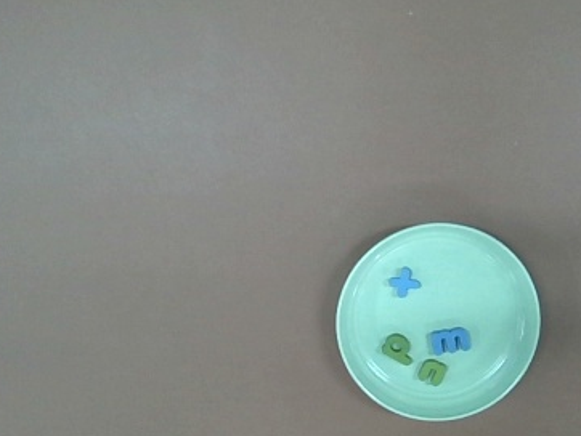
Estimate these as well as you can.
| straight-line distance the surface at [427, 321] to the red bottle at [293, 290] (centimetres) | red bottle not visible |
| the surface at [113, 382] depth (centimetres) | 66.0 |
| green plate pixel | [504, 287] |
